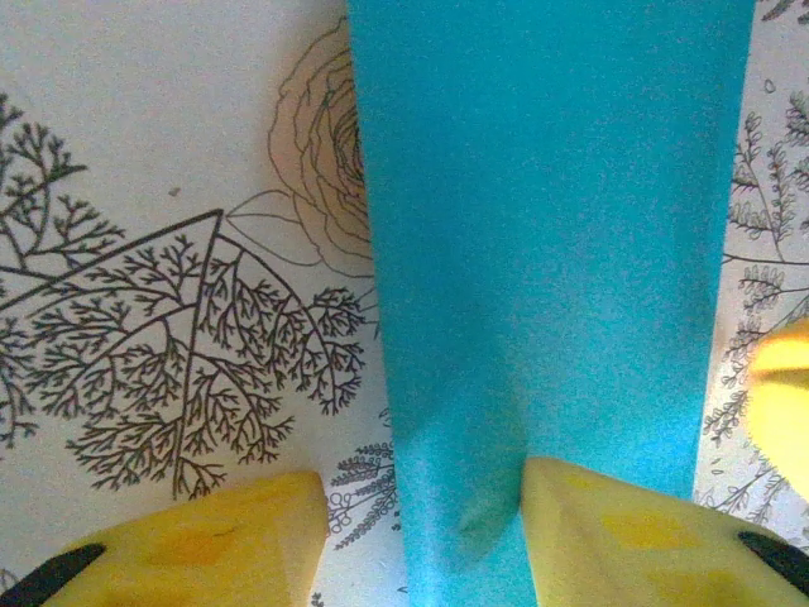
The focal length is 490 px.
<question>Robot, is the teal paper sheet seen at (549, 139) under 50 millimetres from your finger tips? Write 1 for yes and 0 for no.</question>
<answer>0</answer>
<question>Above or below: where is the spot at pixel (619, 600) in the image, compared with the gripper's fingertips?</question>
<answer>below</answer>
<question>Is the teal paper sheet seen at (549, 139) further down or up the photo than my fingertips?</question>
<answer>up</answer>
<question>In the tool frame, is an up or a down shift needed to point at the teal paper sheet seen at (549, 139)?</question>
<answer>up</answer>
